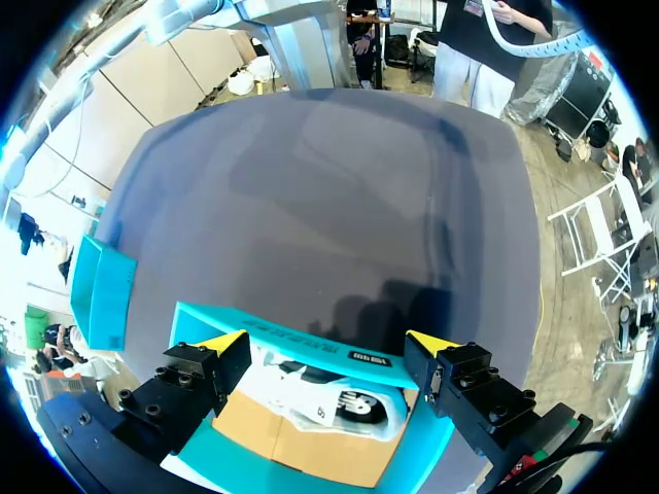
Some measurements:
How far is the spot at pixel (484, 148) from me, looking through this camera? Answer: approx. 381 mm
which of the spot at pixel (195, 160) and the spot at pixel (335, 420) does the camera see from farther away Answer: the spot at pixel (195, 160)
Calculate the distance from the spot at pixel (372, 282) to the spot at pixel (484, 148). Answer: approx. 429 mm
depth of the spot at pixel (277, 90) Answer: approx. 1774 mm
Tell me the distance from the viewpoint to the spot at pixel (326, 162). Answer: approx. 432 mm
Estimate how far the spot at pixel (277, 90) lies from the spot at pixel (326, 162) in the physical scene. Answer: approx. 2084 mm
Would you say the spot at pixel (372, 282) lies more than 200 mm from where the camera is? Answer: yes
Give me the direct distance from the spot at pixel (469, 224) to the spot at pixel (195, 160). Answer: approx. 733 mm
